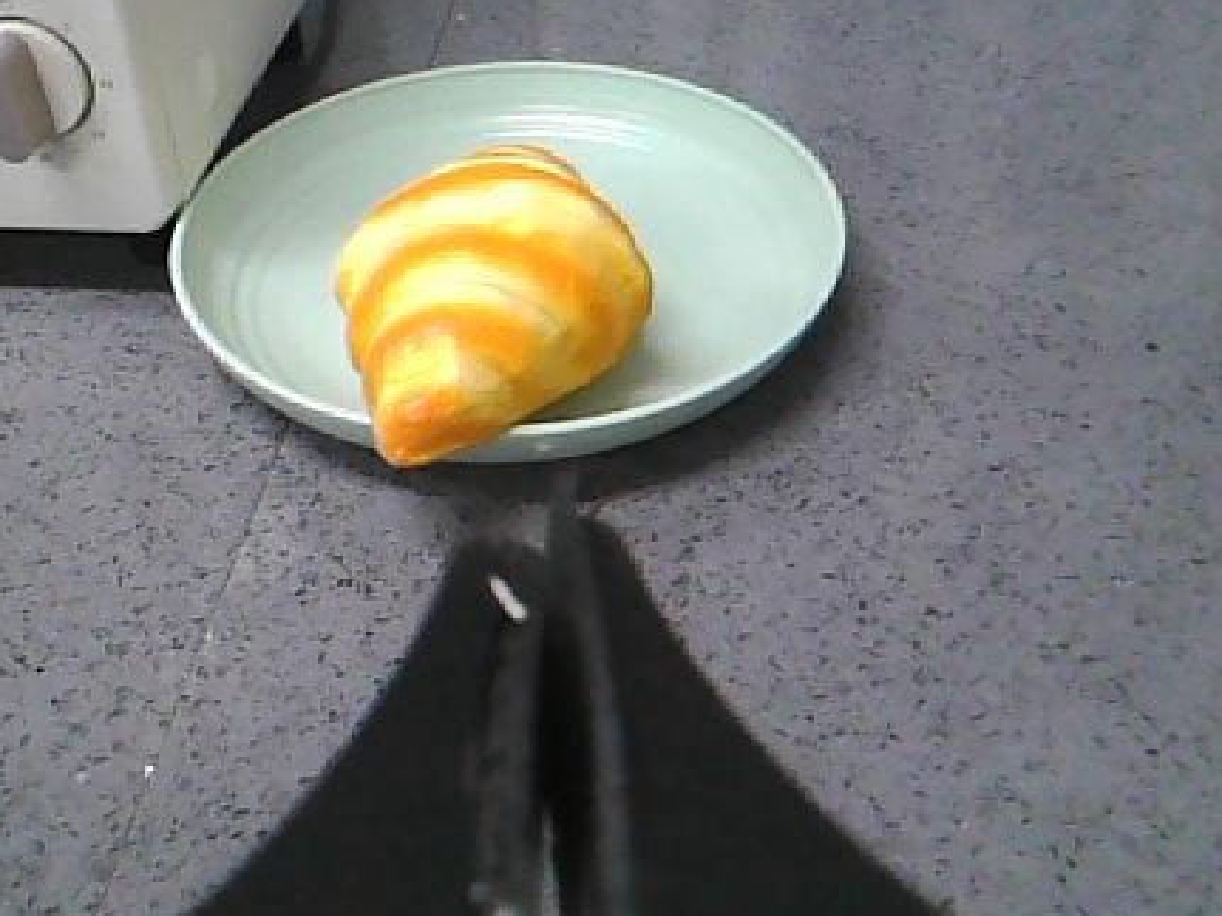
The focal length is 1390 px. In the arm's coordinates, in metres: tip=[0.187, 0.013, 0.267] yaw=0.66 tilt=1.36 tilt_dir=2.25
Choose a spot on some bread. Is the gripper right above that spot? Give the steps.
Bread: at (486, 302)
Going straight down, the gripper lands: below the picture
Error right in the picture ≈ -0.018 m
Error up in the picture ≈ 0.187 m
Picture right, in the arm's axes = (cos(yaw), sin(yaw)) = (cos(0.66), sin(0.66)) = (0.790, 0.613)
Picture up, in the arm's axes = (-sin(yaw), cos(yaw)) = (-0.613, 0.790)
Move = error right · picture right + error up · picture up = -0.018 · (0.790, 0.613) + 0.187 · (-0.613, 0.790) = (-0.129, 0.137) m
Target = tip + move = (0.187, 0.013) + (-0.129, 0.137) = (0.058, 0.150) m
Length of the move = √((-0.129)² + 0.137²) = 0.188 m
Lined up (within 0.02 m)? 0.188 ≥ 0.02, so no
